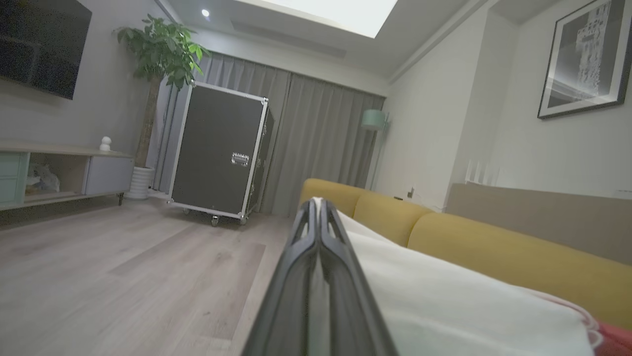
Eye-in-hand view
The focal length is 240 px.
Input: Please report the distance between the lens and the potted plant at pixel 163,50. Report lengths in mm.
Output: Approximately 2337 millimeters.
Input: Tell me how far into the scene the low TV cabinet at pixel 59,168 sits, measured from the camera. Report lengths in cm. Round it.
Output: Approximately 175 centimeters.
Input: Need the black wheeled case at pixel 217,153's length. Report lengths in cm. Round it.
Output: Approximately 117 centimeters.
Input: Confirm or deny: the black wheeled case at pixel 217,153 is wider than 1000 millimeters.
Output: No.
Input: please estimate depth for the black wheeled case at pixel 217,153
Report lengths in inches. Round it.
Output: Approximately 88 inches.
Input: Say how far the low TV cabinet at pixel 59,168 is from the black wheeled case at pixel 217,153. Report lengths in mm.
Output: Approximately 1158 millimeters.
